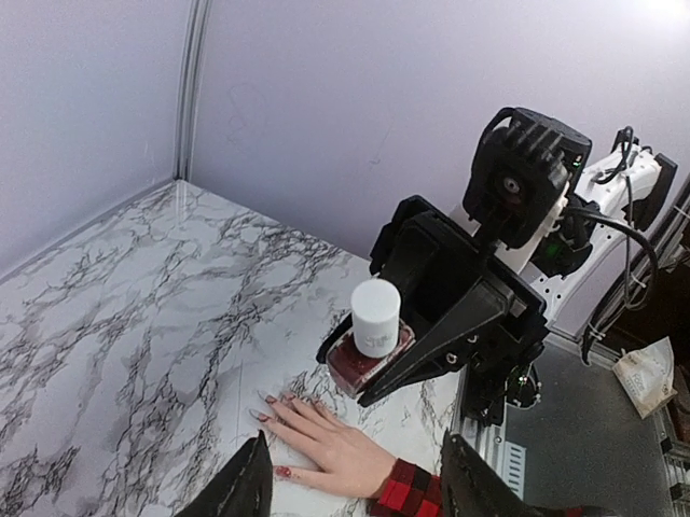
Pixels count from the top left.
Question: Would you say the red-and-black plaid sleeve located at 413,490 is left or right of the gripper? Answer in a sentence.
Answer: Measured against the claw, the red-and-black plaid sleeve located at 413,490 lies right.

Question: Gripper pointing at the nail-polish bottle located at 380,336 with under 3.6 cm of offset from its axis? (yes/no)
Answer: Yes.

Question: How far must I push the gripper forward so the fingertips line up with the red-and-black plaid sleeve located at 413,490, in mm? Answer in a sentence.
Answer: In the pointing direction, the distance still to close between the jaws and the red-and-black plaid sleeve located at 413,490 is 137 mm.

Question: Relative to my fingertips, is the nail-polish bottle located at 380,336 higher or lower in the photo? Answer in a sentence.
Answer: The nail-polish bottle located at 380,336 is higher in the photo.

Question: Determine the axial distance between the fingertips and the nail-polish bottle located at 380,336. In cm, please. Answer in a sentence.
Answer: Depth-wise, along the approach, the nail-polish bottle located at 380,336 lies in front of the fingers by 3.9 cm.

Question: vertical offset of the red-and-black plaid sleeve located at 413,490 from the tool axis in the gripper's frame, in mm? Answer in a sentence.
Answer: The up/down offset of the red-and-black plaid sleeve located at 413,490 from the tool axis, in the gripper frame, is 261 mm down.

